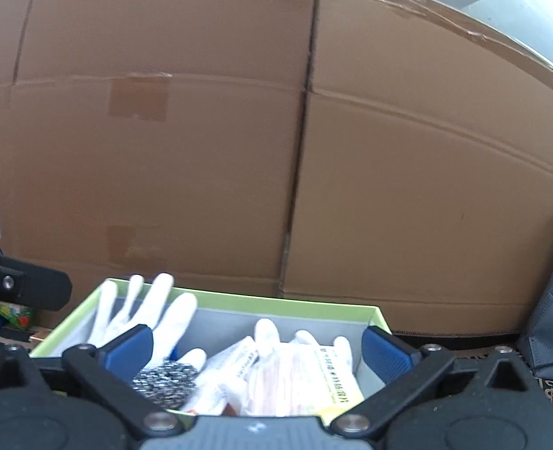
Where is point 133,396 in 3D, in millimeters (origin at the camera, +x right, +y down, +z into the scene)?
(-31, 37, 59)

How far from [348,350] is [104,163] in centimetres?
31.2

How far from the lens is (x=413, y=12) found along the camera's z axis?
0.304 metres

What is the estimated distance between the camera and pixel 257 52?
304mm

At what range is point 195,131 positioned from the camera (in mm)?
316

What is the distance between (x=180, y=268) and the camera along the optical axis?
0.347m

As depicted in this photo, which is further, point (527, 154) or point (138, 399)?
point (527, 154)

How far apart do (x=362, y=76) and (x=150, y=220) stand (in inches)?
10.65

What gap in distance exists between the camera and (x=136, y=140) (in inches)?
12.10

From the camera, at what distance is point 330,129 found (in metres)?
0.324

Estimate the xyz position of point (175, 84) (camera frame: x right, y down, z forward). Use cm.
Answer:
(-10.0, -14.4, 30.0)

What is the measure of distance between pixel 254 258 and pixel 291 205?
0.069 metres

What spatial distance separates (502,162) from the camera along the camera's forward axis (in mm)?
350

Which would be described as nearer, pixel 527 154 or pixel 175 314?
pixel 175 314

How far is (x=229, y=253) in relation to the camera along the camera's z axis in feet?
1.156

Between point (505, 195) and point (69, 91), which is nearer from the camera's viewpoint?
point (69, 91)

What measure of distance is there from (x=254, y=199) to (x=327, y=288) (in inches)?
5.12

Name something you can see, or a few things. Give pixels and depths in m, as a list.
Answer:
- scourer [165, 382]: 0.208 m
- box [291, 305]: 0.308 m
